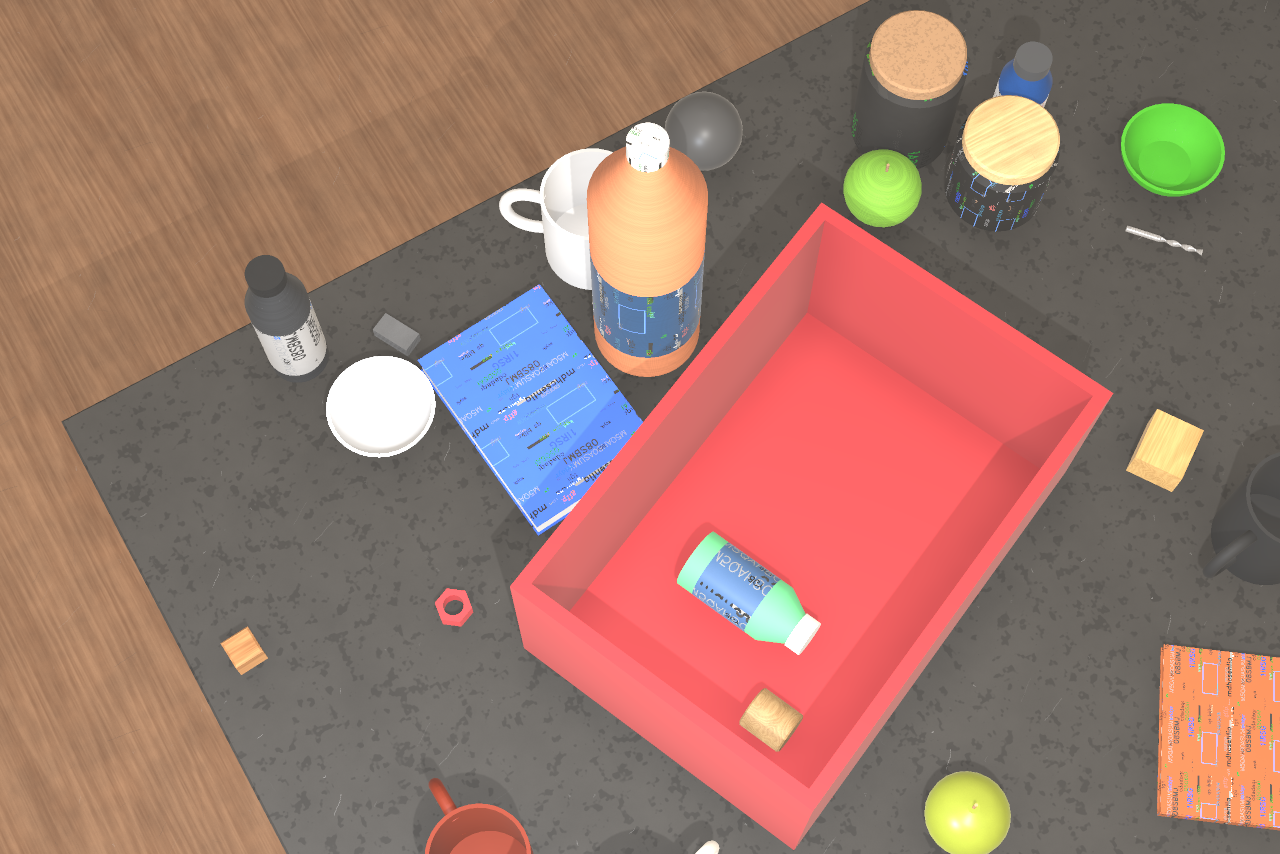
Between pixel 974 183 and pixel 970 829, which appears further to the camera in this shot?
pixel 974 183

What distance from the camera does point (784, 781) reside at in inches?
50.38

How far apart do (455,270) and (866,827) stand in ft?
1.877

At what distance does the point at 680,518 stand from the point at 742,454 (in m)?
0.075

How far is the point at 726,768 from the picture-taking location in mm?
1347

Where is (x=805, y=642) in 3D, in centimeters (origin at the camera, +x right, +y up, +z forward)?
(12.6, -16.5, 144.7)

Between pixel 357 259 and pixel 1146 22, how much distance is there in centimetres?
112.8

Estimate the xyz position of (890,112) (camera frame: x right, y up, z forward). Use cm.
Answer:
(20.5, 25.8, 155.4)

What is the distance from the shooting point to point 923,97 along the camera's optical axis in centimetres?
152.8

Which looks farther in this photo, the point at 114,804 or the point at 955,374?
the point at 114,804

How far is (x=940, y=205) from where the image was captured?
64.15 inches

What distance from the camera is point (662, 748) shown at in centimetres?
144.7

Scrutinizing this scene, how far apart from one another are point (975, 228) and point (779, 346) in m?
0.205

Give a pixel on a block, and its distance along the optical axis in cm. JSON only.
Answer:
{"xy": [1165, 450], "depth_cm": 151.4}

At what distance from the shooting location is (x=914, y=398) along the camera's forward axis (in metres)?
1.561

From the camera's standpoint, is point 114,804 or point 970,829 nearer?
point 970,829

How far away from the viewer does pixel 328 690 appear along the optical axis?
147.6cm

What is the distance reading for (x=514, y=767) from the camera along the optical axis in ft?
4.770
